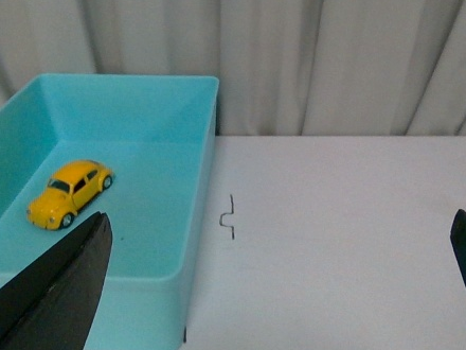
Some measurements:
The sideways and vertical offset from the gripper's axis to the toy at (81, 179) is 18 centimeters left and 21 centimeters down.
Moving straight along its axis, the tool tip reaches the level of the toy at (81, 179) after 29 centimeters.
